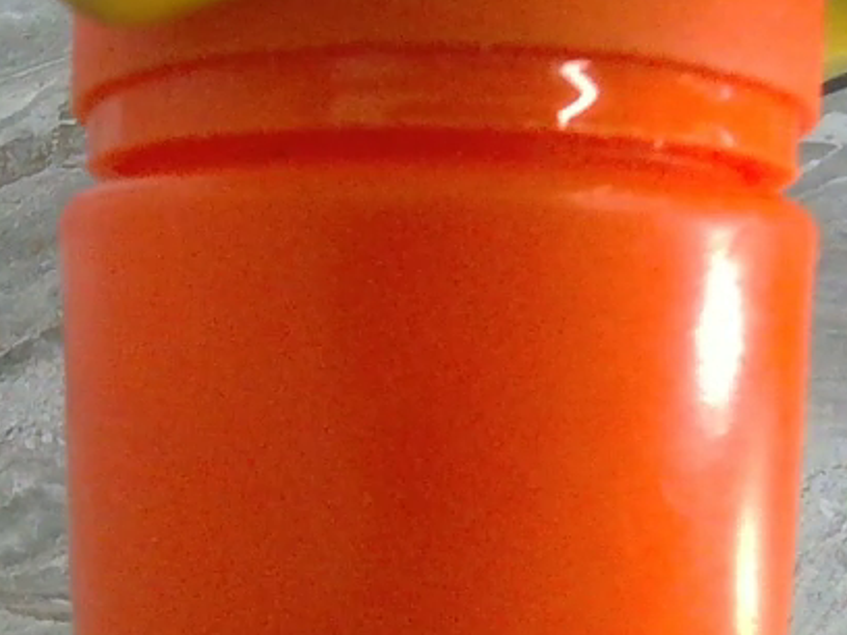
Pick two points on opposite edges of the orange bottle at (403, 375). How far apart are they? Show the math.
Physical size: about 5.1 cm
Opposite edges: (69, 375), (804, 375)
Size in the image = 804 - 69 = 735 px
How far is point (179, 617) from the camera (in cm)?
5.2
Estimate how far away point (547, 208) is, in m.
0.046
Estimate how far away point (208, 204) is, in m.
0.048
